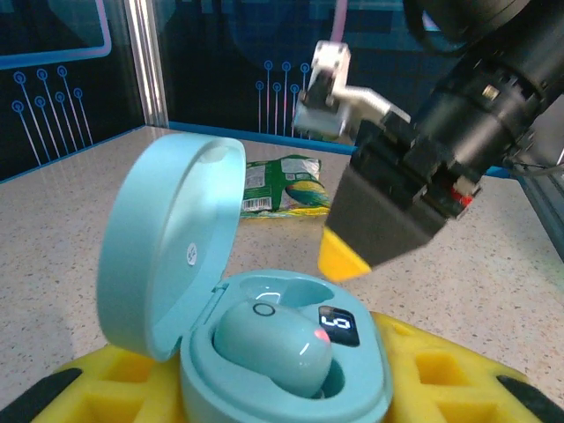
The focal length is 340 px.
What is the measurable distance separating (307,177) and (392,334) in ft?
1.245

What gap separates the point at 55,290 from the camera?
302 millimetres

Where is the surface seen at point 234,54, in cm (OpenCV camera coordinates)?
(-9.2, -30.7, 66.8)

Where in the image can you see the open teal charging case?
(168, 248)

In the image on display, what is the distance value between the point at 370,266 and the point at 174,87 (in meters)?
0.700

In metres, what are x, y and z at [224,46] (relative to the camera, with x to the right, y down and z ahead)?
(-0.113, -0.322, 0.668)

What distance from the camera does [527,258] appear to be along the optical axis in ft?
1.158

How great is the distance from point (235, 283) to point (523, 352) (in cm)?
26.9

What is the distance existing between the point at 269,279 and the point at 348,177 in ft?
0.357

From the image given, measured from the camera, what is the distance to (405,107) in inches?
23.71

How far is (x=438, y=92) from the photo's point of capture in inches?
7.98

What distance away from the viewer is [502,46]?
0.182 m

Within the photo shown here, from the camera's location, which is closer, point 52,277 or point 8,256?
point 52,277

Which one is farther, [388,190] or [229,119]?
[229,119]

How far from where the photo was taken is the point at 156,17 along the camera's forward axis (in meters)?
0.687

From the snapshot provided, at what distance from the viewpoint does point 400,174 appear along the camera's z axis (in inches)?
7.14

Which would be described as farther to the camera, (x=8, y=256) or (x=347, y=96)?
(x=8, y=256)

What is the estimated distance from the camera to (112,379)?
0.061 m
